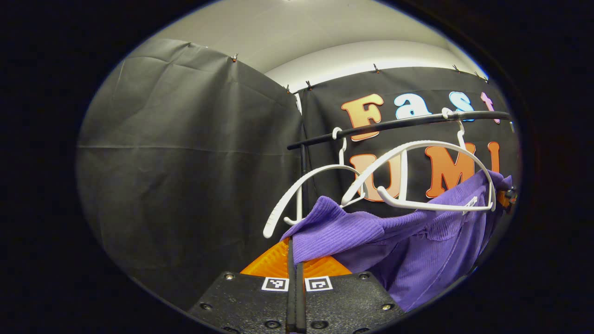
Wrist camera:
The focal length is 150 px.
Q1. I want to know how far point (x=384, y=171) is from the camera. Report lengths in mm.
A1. 675 millimetres.

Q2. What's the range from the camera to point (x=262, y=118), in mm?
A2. 674 millimetres.

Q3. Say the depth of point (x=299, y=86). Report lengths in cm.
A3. 106.2 centimetres.

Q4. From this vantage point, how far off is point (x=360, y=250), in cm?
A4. 12.0 centimetres.

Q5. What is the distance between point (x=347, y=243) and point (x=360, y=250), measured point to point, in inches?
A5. 1.8 inches.

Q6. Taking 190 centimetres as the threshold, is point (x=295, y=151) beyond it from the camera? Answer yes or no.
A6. No.

